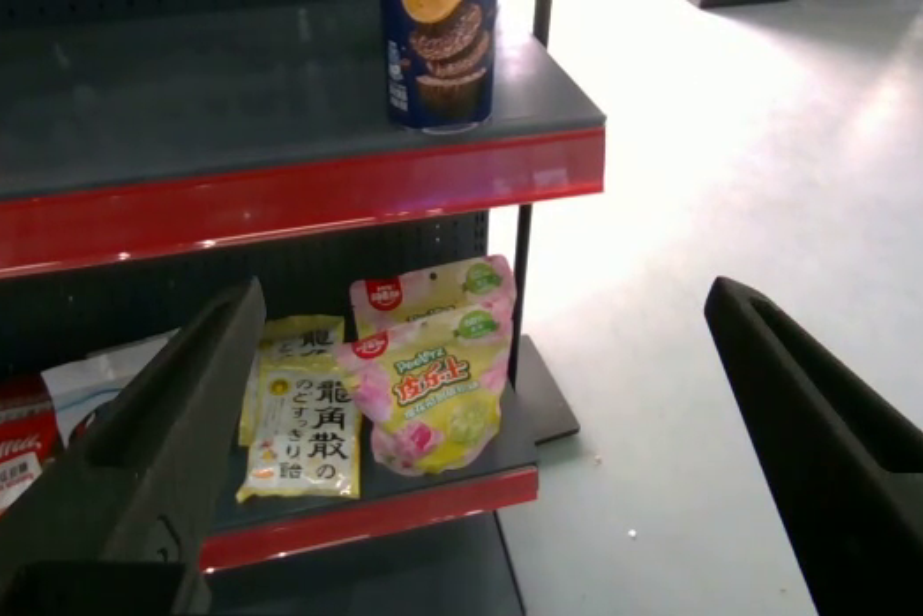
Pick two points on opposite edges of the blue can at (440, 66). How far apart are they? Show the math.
True size ≈ 6.3 cm
Edges: (387, 66), (493, 66)
Size in pixels = 493 - 387 = 106 px
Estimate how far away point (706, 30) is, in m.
2.951
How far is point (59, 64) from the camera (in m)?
0.453
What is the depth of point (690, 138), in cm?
226.2
